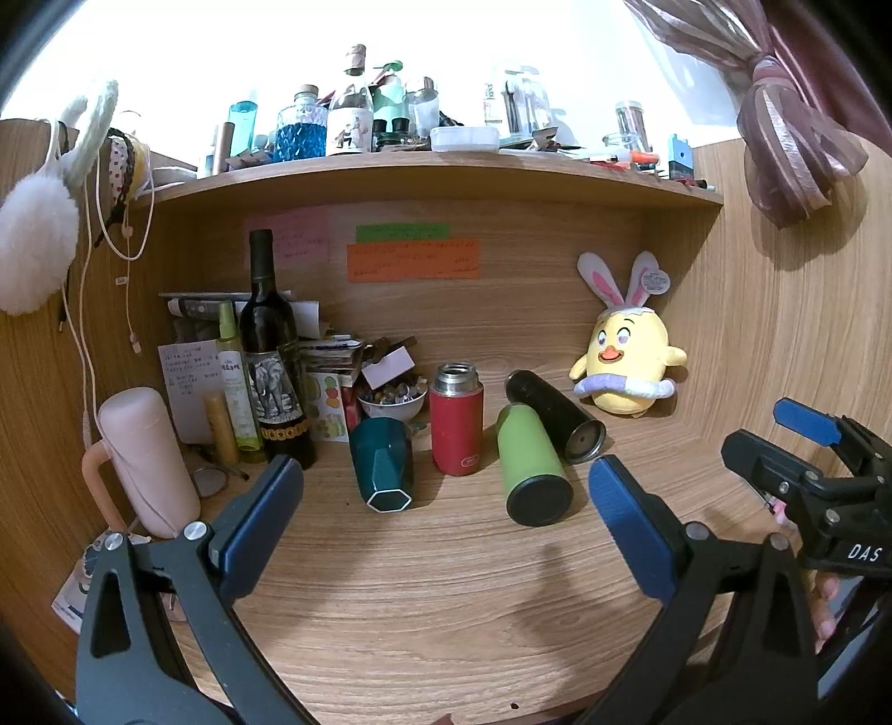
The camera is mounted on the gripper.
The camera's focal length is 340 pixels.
At full length, the red flask near (x=456, y=424) measures close to 136 millimeters.
For the red flask near (x=456, y=424), the width is 60 millimeters.
The red flask near (x=456, y=424) sits 375 millimeters from the camera.
The distance separating the table near (x=446, y=603) and the teal cup near (x=383, y=469) is roughly 149 millimeters.
